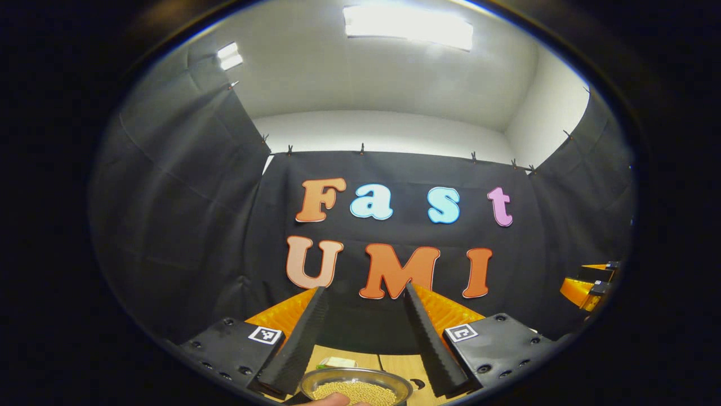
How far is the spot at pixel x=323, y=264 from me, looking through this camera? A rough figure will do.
approx. 0.86 m
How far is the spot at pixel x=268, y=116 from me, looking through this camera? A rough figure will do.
approx. 3.16 m
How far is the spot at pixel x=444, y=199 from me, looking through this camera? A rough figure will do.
approx. 0.98 m
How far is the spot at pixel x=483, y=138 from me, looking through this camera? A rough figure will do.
approx. 2.40 m
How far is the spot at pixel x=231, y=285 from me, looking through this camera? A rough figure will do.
approx. 0.71 m
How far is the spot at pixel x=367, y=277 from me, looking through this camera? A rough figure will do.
approx. 0.80 m
